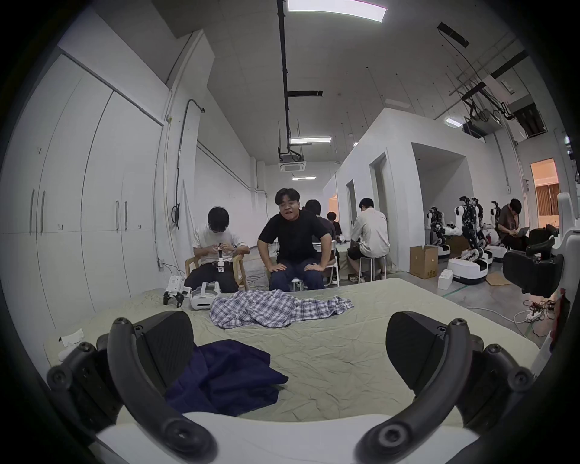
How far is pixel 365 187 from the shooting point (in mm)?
4045

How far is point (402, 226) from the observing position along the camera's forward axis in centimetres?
262.6

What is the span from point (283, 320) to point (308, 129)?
788.3 cm

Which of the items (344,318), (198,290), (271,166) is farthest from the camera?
(271,166)

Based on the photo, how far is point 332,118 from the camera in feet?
19.236

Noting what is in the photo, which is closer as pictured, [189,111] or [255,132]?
[189,111]

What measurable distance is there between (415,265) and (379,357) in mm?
2581

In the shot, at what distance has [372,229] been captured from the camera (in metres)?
2.065

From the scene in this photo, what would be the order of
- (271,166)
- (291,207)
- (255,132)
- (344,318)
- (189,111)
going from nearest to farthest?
1. (344,318)
2. (291,207)
3. (189,111)
4. (255,132)
5. (271,166)

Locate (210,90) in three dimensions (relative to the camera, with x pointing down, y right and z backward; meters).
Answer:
(-4.358, -2.447, -3.693)

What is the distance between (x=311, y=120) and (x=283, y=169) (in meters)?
2.453

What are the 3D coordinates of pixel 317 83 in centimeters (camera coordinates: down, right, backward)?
(-463.9, 85.5, -398.1)

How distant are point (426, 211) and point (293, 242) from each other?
4.990 metres

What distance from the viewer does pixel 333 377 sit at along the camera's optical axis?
0.358 m

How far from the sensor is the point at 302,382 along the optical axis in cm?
35.0

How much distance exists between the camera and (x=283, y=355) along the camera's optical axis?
1.590 feet

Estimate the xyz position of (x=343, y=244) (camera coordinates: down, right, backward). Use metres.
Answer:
(0.255, 1.146, -3.564)

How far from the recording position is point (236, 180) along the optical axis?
670.9 cm

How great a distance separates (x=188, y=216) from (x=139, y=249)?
1.047 m

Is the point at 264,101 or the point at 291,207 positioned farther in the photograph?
the point at 264,101

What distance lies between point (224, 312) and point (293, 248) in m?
0.865

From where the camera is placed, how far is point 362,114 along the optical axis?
538.6 centimetres
